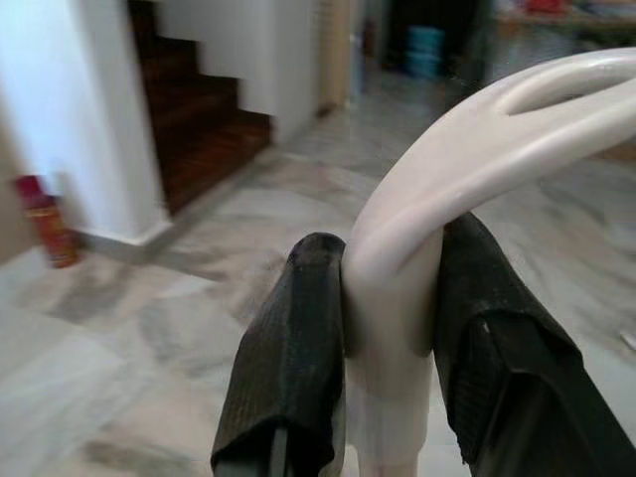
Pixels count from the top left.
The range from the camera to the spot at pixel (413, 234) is 6 cm.
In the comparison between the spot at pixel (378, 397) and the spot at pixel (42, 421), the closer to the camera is the spot at pixel (378, 397).
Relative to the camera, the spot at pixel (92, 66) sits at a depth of 103 cm.
